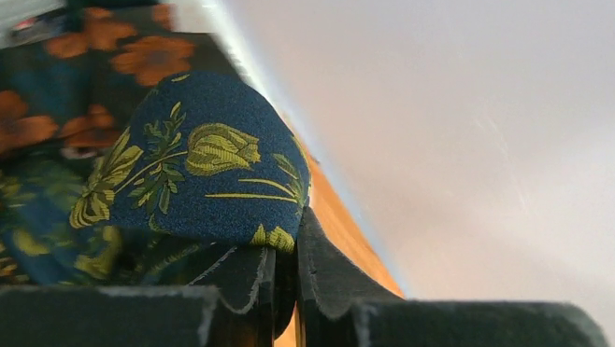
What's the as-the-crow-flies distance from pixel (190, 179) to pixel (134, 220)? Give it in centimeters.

2.1 centimeters

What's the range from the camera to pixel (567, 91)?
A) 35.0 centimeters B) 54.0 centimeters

A

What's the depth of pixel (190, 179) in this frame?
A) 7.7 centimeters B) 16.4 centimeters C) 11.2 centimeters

C

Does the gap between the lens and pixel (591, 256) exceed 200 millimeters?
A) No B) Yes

B

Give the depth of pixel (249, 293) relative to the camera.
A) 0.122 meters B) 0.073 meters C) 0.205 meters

B

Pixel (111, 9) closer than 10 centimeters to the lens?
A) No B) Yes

A

